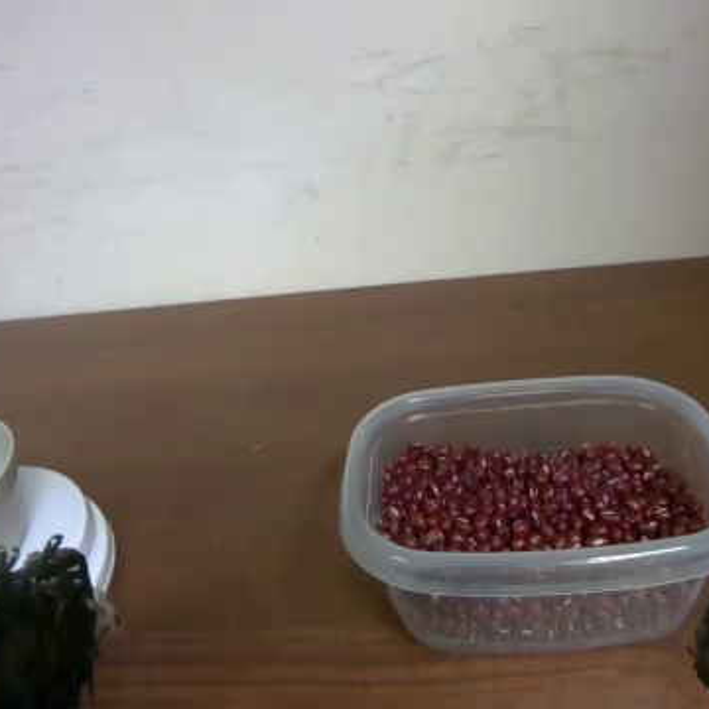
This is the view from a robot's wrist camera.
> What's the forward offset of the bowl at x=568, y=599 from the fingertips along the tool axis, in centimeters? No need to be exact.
11 cm in the pointing direction.
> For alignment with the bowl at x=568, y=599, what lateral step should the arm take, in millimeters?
It comes to 59 mm to the right.
